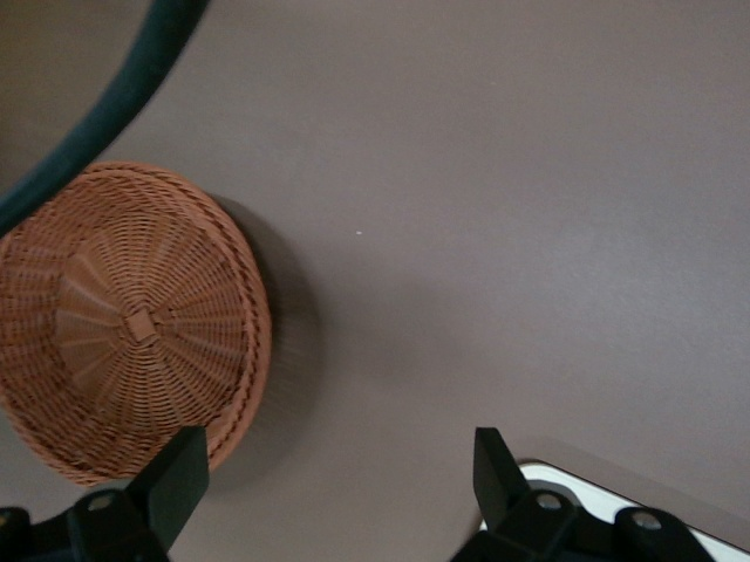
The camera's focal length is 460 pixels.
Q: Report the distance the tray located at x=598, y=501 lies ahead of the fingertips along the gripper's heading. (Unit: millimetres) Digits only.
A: 175
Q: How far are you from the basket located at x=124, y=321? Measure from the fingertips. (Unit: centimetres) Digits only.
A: 35.7
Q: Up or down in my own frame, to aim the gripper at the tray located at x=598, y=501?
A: down
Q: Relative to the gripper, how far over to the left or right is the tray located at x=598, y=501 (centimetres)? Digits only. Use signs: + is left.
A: -18.9
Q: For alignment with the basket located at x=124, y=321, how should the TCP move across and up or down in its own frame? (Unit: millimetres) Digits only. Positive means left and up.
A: 230, -26
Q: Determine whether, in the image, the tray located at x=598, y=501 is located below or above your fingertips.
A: below
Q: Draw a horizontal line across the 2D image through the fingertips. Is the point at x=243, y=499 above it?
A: no
